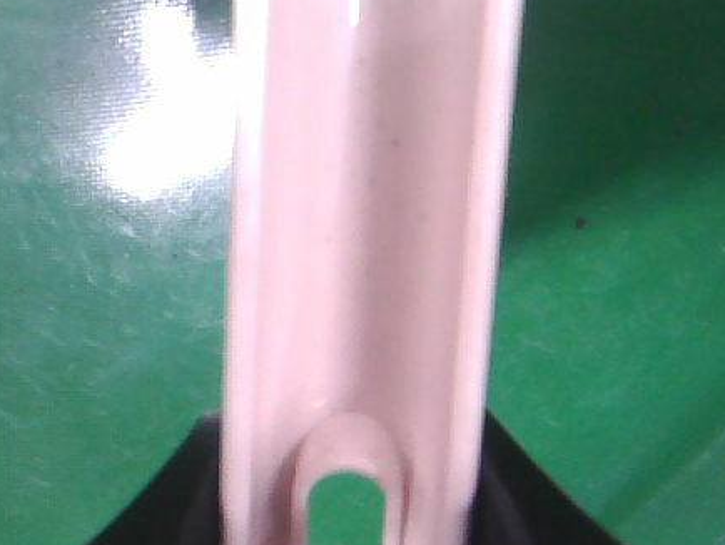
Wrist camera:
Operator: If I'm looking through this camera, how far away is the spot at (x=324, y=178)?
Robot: 11.7cm
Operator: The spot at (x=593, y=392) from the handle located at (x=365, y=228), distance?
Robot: 10.0cm
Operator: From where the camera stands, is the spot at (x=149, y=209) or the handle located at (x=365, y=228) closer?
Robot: The handle located at (x=365, y=228)
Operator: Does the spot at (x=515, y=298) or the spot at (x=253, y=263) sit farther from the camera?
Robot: The spot at (x=515, y=298)
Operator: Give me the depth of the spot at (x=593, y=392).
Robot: 19.6cm
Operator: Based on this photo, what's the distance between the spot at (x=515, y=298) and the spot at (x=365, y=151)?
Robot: 7.9cm
